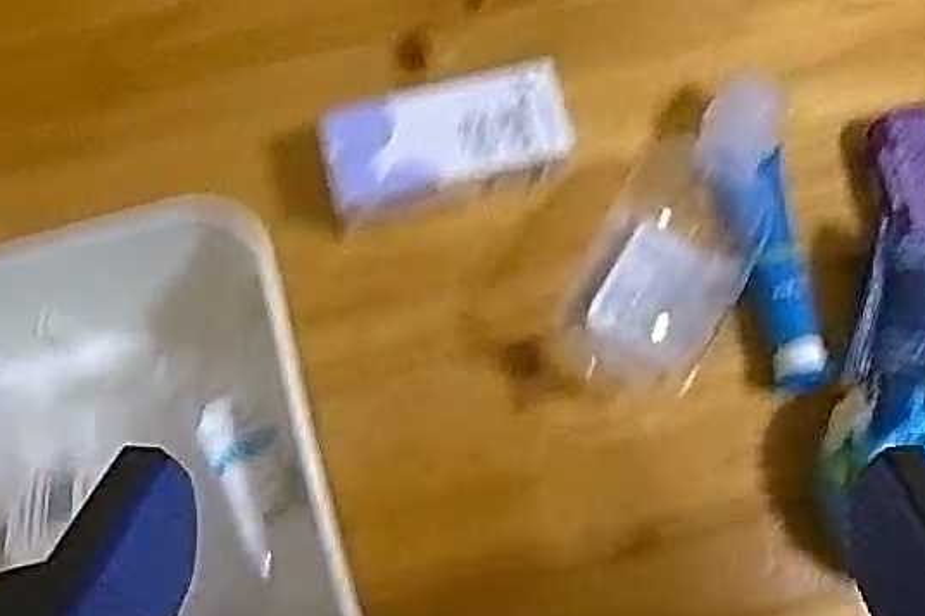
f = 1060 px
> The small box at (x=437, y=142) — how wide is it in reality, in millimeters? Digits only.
43
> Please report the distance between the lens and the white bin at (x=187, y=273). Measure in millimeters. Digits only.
309
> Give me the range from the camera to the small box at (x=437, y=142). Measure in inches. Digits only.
14.7
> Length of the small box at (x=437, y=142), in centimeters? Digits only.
8.8
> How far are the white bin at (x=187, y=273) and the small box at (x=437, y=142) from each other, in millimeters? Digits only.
105
